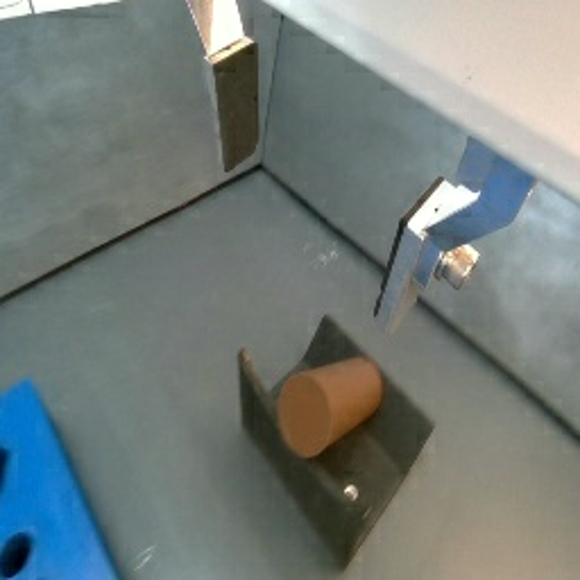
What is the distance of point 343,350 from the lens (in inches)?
12.85

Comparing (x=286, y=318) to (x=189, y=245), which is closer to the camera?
(x=286, y=318)

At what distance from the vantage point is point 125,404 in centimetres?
31.8

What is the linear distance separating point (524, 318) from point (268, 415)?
0.271 meters

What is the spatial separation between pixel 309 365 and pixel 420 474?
119 millimetres

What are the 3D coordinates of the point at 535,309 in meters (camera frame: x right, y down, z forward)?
(0.249, 0.012, 0.345)

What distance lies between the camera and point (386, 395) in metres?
0.301

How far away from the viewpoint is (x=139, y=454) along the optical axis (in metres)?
0.293

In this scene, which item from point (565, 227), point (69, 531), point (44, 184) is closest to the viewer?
point (69, 531)

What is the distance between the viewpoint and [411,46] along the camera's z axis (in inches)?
2.80

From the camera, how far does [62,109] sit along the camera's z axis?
16.04 inches

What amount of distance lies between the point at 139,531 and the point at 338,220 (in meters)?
0.341

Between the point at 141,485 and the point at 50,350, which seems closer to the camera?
the point at 141,485

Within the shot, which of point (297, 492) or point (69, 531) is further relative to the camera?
point (297, 492)

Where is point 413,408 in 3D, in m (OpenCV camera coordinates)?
(0.106, 0.071, 0.288)

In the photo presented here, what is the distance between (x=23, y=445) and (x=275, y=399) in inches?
7.42

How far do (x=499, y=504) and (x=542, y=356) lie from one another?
123mm

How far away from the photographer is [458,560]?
0.854 feet

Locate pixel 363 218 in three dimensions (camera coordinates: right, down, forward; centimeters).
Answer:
(10.2, -7.0, 44.9)

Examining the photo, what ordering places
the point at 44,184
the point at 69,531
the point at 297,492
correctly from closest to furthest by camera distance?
1. the point at 69,531
2. the point at 297,492
3. the point at 44,184

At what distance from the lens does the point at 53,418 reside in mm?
307

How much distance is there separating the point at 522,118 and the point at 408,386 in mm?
308

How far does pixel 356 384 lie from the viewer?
26.2cm
